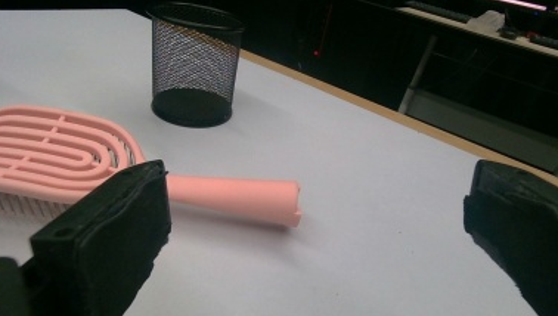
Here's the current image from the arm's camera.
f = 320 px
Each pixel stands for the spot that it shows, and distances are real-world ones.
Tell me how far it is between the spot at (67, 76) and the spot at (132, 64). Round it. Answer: 0.08 meters
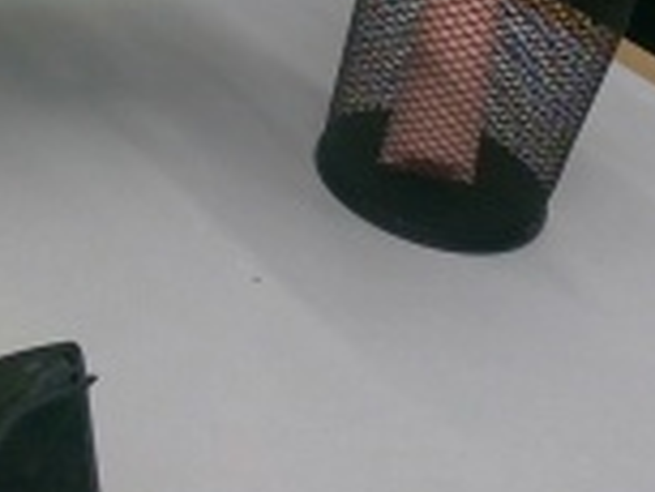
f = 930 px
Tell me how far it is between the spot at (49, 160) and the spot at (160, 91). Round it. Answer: 0.06 meters
